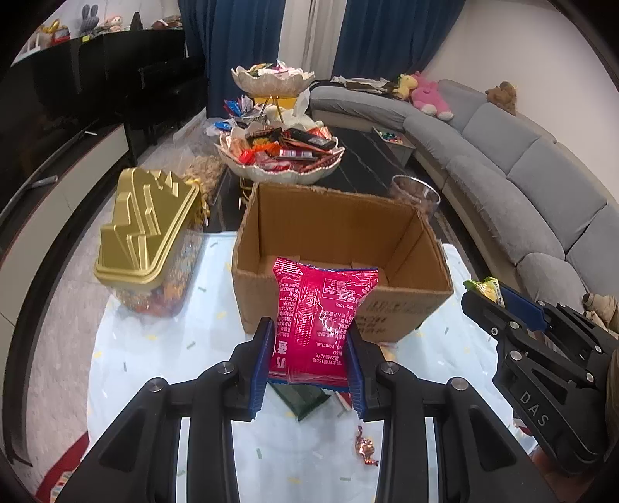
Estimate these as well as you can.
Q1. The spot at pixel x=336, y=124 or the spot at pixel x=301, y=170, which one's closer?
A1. The spot at pixel x=301, y=170.

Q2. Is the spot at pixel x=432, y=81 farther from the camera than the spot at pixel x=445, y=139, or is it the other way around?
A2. The spot at pixel x=432, y=81.

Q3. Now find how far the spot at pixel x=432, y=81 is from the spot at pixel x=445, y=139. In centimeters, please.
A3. 149.6 centimeters.

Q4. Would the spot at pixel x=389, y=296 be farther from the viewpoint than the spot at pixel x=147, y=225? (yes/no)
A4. No.

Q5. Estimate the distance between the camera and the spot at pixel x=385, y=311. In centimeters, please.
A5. 24.6 centimeters.

